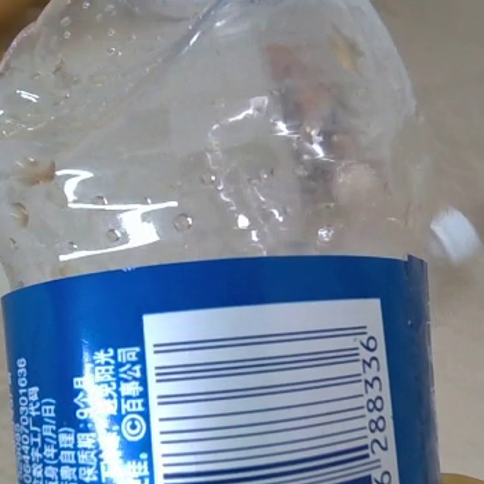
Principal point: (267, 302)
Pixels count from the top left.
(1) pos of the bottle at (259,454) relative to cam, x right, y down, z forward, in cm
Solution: -0.1, 1.4, 4.9
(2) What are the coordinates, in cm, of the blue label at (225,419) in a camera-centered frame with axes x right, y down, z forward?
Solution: -0.4, 1.0, 4.9
